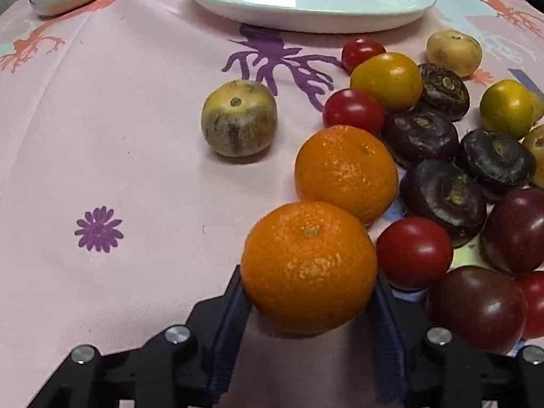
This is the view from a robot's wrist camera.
the brown round fruit located at (x=481, y=304) to the orange located at (x=308, y=259) dist (millimetres) ... 59
object width the orange located at (x=308, y=259) (millimetres) ... 42
the orange located at (x=308, y=259) distance to camera (millimetres) ... 91
the brown round fruit located at (x=481, y=304) depth value (millimetres) ... 92
